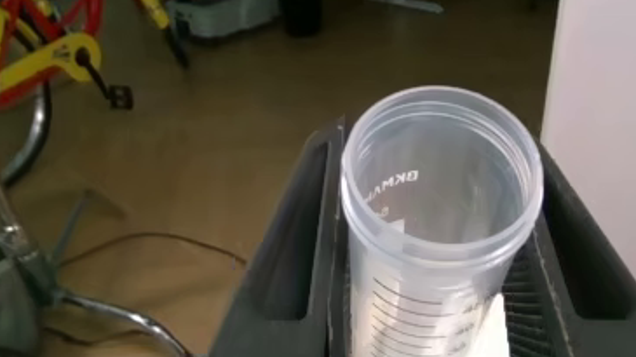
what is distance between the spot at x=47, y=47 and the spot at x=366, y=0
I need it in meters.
1.82
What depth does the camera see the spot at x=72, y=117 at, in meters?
2.42
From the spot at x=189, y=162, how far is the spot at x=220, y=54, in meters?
0.96
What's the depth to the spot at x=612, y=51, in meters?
0.81
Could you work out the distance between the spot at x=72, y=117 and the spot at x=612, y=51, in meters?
2.17
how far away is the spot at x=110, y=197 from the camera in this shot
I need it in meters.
1.91
